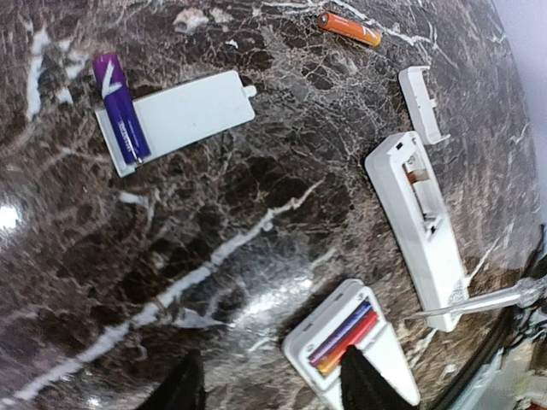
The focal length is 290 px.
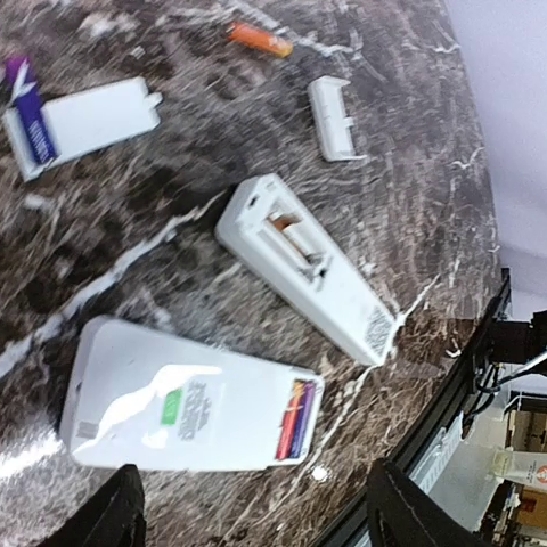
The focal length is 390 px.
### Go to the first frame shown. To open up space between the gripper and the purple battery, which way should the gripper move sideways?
right

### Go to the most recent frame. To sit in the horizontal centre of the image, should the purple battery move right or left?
right

